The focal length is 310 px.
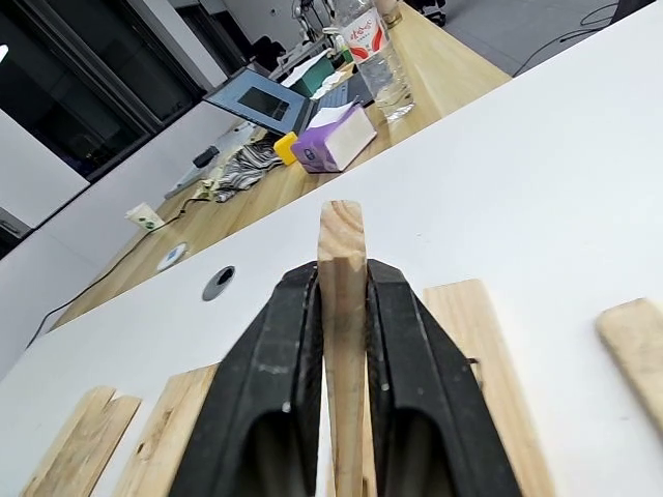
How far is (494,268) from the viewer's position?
216mm

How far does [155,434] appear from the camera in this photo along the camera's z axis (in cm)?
25.8

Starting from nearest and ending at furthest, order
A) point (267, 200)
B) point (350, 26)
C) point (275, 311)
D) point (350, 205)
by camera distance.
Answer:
1. point (275, 311)
2. point (350, 205)
3. point (350, 26)
4. point (267, 200)

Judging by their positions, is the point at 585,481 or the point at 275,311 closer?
the point at 275,311

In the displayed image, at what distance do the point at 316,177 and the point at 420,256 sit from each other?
1.155ft

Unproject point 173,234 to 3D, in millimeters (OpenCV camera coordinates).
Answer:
(-442, -68, 851)

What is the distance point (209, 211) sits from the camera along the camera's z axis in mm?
804

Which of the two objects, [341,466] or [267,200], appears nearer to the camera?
[341,466]

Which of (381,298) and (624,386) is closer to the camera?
(381,298)

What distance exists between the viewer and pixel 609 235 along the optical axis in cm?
18.8

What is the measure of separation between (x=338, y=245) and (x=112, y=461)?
367 millimetres

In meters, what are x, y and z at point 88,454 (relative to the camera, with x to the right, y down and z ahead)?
(-0.253, 0.198, 0.318)

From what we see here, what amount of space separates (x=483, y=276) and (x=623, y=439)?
11.1cm

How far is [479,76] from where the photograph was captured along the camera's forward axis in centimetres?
48.0

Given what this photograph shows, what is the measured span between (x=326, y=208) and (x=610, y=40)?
42.5 cm

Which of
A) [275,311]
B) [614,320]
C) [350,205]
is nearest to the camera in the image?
[275,311]

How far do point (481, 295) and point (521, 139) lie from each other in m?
0.194

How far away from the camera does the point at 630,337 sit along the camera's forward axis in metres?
0.144

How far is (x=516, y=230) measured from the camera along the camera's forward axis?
22.9 centimetres

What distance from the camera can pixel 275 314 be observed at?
2.77 inches

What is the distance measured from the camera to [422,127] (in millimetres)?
463

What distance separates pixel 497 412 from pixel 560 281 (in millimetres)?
95

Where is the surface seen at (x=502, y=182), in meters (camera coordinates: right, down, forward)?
(0.142, -0.066, 0.270)
